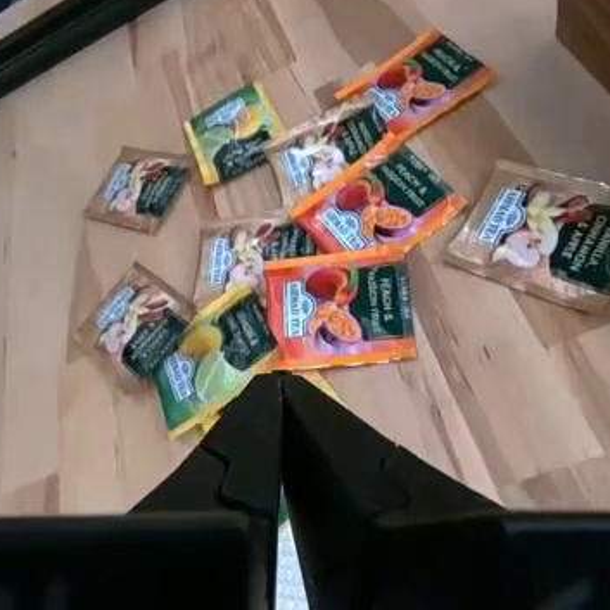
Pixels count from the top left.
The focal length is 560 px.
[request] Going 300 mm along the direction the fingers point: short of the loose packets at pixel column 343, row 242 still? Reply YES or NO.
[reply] NO
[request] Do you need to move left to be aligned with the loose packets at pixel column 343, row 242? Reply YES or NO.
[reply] NO
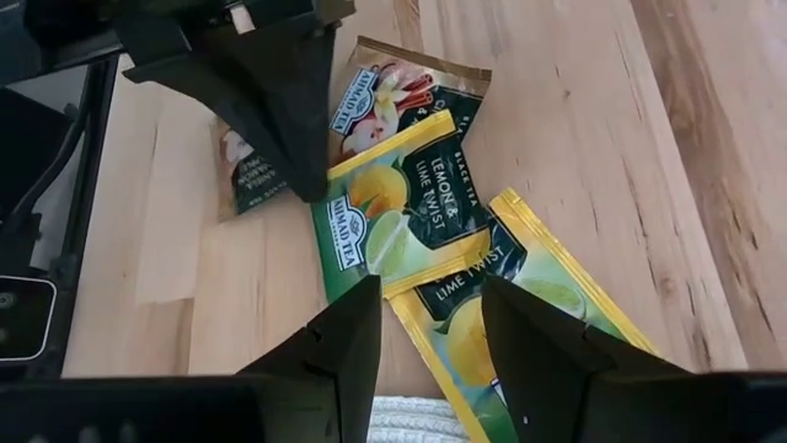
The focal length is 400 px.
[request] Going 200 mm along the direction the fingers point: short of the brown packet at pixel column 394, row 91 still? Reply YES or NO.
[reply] NO
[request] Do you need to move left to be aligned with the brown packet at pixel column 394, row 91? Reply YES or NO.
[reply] YES
